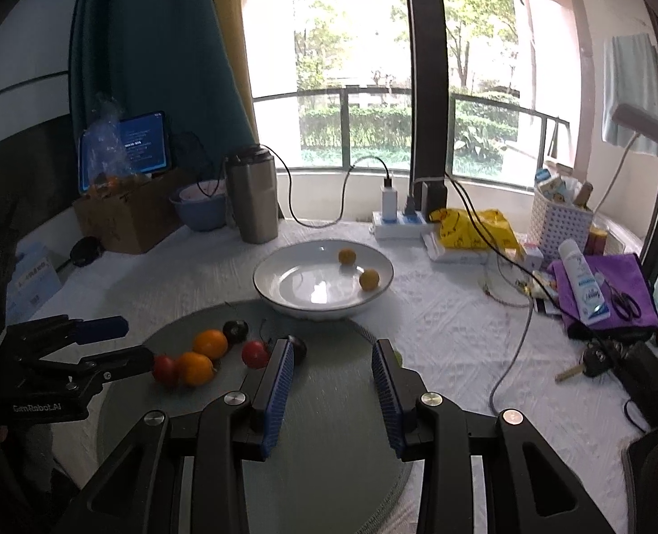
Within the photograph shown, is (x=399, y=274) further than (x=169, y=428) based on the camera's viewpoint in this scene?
Yes

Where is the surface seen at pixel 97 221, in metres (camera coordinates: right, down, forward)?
(-0.515, -0.107, 0.451)

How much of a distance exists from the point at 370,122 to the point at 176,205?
5.404ft

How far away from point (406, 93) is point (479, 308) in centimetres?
180.1

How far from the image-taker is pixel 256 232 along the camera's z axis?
0.48 meters

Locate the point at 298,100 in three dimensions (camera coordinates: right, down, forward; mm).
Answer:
(-221, -1214, 1746)

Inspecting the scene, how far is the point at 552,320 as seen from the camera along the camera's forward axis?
0.855 feet

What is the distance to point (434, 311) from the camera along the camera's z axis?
0.31 metres

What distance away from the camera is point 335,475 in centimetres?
15.8

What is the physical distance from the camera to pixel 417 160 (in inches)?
20.30

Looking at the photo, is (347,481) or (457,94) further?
(457,94)

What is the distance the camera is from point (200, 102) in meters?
0.50

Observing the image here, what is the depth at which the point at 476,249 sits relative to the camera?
0.39m

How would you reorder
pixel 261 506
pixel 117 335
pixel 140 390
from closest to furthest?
pixel 261 506 → pixel 117 335 → pixel 140 390

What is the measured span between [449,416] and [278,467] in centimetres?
16.2

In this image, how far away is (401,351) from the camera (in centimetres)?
26.3

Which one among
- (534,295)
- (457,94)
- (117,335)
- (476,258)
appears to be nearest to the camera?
(117,335)

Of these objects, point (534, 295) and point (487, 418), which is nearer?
point (487, 418)

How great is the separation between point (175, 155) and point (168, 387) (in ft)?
1.93

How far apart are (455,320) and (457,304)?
0.103ft

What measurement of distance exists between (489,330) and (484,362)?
5.1 centimetres

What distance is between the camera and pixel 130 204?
41.8cm

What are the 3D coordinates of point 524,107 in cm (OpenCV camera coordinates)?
(138.6, -115.5, 136.0)
